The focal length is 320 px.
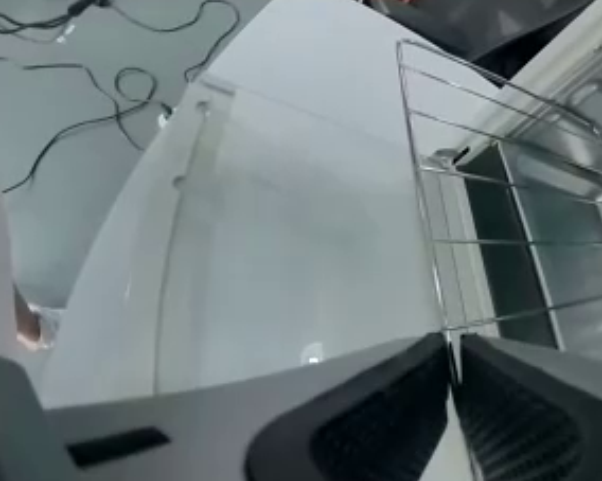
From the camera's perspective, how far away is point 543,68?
0.518 feet

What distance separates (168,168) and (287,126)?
0.113 meters

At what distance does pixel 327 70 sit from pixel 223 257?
210 mm

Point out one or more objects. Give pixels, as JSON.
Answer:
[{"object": "metal tray", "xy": [588, 272]}, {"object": "rack", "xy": [556, 221]}]

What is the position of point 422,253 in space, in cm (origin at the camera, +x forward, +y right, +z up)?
(23.9, 9.2, -1.2)

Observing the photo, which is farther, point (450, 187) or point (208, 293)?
point (450, 187)

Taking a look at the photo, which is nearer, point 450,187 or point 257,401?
point 257,401

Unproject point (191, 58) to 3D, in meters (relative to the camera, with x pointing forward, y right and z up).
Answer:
(1.260, -0.498, 0.701)

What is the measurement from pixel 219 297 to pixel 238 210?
57mm

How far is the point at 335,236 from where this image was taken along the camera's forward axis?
9.14 inches

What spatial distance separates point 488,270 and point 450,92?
10.16 inches

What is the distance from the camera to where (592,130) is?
18.8cm

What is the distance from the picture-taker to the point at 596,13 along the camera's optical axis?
0.108 m

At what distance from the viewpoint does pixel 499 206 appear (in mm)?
225

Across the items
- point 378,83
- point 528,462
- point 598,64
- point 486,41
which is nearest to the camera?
point 528,462

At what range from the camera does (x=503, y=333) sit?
21.3 cm

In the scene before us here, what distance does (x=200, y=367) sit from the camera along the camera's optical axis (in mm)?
187

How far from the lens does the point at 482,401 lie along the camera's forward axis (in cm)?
8.6
